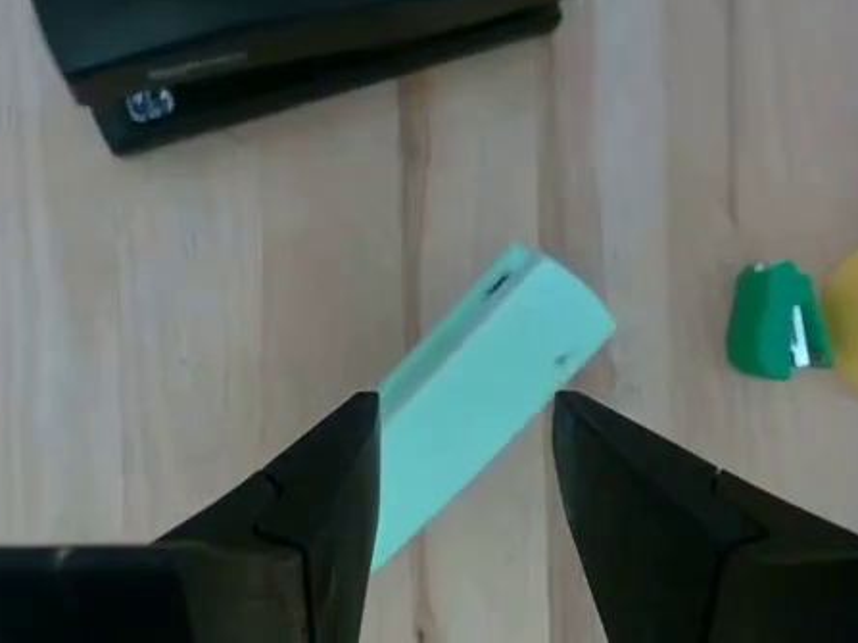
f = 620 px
* **L/R of the mint-green stapler at (488, 384) w.r.t. gripper:** Right.
* **depth to the mint-green stapler at (488, 384):** 16.0 cm.
